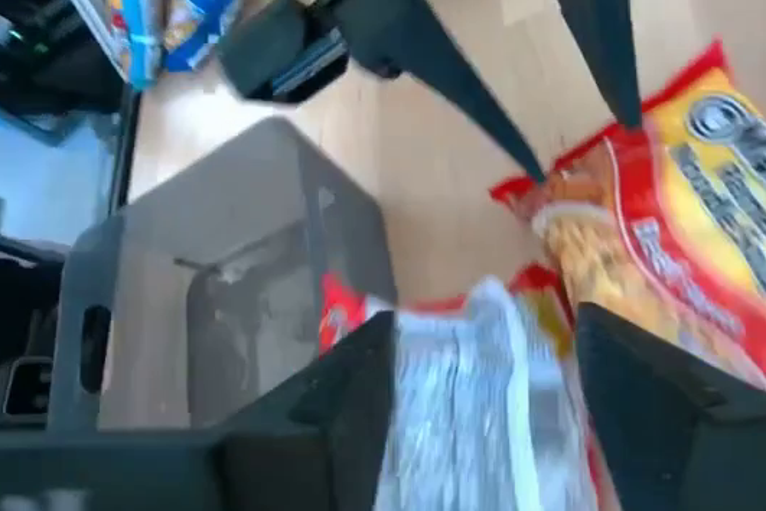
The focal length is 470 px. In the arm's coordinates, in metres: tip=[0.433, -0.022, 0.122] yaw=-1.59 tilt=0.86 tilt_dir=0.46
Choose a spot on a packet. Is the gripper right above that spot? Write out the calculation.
Packet: at (691, 223)
Where the gripper would land: (590, 391)
Gap right in the picture ~ 0.051 m
Gap up in the picture ~ 0.057 m
Picture right, in the arm's axes = (cos(yaw), sin(yaw)) = (cos(-1.59), sin(-1.59)) = (-0.019, -1.000)
Picture up, in the arm's axes = (-sin(yaw), cos(yaw)) = (1.000, -0.019)
Move = gap right * picture right + gap up * picture up = 0.051 * (-0.019, -1.000) + 0.057 * (1.000, -0.019) = (0.056, -0.052) m
Target = tip + move = (0.433, -0.022) + (0.056, -0.052) = (0.489, -0.074) m
Length of the move = sqrt(0.056**2 + (-0.052)**2) = 0.076 m
Lined up (within 0.02 m)? 0.076 >= 0.02, so no
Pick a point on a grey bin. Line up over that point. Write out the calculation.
Grey bin: at (192, 299)
Where the gripper would land: (590, 391)
Gap right in the picture ~ -0.277 m
Gap up in the picture ~ 0.077 m
Picture right, in the arm's axes = (cos(yaw), sin(yaw)) = (cos(-1.59), sin(-1.59)) = (-0.019, -1.000)
Picture up, in the arm's axes = (-sin(yaw), cos(yaw)) = (1.000, -0.019)
Move = gap right * picture right + gap up * picture up = -0.277 * (-0.019, -1.000) + 0.077 * (1.000, -0.019) = (0.082, 0.276) m
Target = tip + move = (0.433, -0.022) + (0.082, 0.276) = (0.515, 0.254) m
Length of the move = sqrt(0.082**2 + 0.276**2) = 0.288 m
Already lined up (within 0.02 m)? 0.288 >= 0.02, so no
